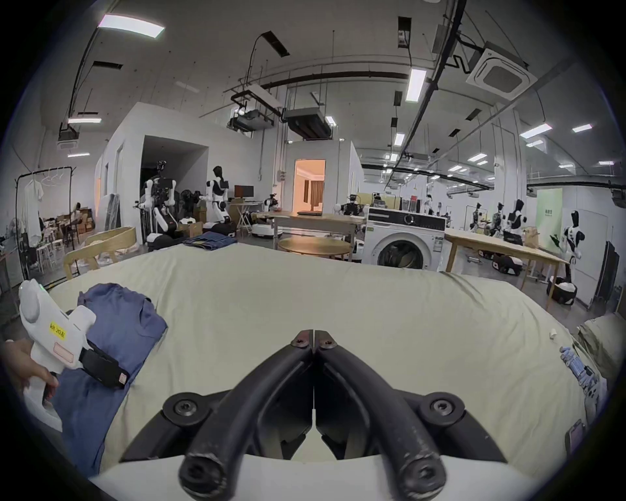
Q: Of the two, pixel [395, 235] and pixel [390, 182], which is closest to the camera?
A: Pixel [395, 235]
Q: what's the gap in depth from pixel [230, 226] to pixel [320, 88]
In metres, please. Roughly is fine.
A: 1.4 meters
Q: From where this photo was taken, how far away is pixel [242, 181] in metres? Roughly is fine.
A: 5.4 meters
